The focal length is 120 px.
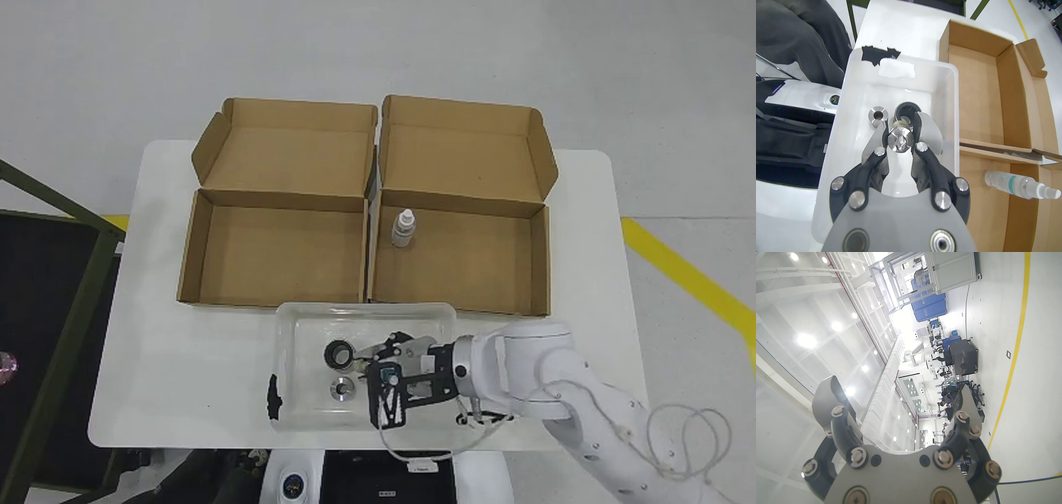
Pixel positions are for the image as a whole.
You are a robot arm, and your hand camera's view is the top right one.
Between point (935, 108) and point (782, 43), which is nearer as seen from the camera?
point (935, 108)

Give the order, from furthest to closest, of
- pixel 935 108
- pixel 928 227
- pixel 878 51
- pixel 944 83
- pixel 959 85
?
pixel 959 85 → pixel 935 108 → pixel 944 83 → pixel 878 51 → pixel 928 227

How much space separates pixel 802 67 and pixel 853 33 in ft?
1.540

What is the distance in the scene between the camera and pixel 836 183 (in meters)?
0.070

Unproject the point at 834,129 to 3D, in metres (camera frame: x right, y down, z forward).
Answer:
(-0.099, 0.009, 0.162)

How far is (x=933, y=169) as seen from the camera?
0.242 ft

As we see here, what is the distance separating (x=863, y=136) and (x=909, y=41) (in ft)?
1.012

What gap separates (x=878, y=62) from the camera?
217 mm

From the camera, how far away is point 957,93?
0.666 feet

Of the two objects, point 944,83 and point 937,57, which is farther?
point 937,57

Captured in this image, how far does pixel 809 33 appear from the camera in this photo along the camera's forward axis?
1.327 ft

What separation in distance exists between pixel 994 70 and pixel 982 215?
418mm

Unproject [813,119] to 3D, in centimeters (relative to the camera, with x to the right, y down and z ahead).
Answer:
(-45.7, -1.3, 56.3)

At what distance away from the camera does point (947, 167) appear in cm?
19.0

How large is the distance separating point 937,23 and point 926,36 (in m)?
0.079

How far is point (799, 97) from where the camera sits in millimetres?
485

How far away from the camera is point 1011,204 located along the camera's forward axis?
10.03 inches
